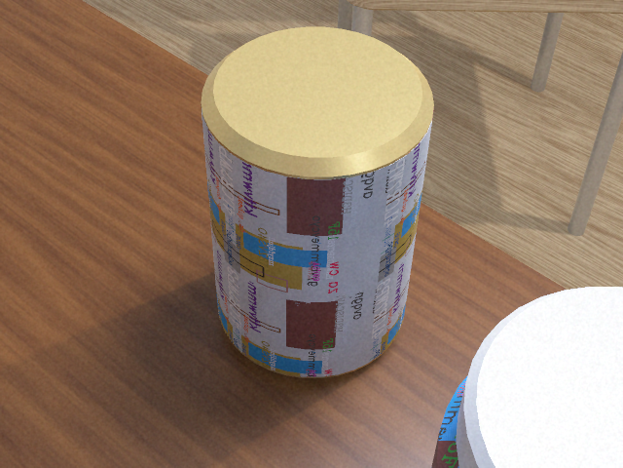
Prompt: How wide is the can, so I know how far to open the claw, in inches?
Response: 2.8

Prompt: Could you tell me how long the can is in the real world, in inches?
Response: 4.9

